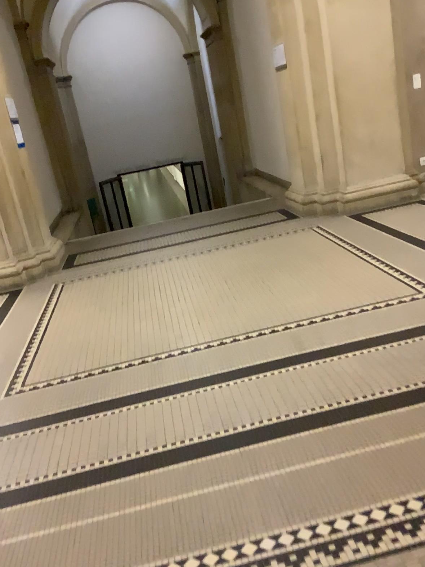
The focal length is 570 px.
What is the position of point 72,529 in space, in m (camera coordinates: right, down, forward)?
(-0.51, 0.89, 2.10)

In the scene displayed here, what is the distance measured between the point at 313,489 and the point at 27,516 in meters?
1.10

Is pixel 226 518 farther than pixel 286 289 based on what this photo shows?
No

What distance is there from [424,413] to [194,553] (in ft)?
3.65

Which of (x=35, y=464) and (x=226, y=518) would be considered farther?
(x=35, y=464)

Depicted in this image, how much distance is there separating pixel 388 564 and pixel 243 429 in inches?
36.1

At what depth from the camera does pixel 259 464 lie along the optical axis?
226cm

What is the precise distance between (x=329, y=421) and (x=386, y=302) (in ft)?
4.35

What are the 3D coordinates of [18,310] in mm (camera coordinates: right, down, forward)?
(-1644, 232, 4845)

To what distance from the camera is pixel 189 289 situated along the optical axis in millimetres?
4541

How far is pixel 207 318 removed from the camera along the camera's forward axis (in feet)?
12.7

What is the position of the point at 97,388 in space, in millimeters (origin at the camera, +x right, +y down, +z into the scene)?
(-641, 587, 3192)

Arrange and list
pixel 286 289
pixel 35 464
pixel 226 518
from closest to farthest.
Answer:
pixel 226 518 → pixel 35 464 → pixel 286 289

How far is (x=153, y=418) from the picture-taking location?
9.05 feet

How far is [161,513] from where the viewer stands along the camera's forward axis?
6.86 feet

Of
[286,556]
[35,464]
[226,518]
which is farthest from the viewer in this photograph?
[35,464]

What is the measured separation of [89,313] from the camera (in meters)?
4.43

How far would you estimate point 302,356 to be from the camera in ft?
10.1

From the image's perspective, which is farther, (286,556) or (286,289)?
(286,289)

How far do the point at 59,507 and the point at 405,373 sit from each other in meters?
1.64

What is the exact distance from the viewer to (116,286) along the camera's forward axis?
4.98 m

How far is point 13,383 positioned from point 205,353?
1.18 metres

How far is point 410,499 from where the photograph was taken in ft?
6.33
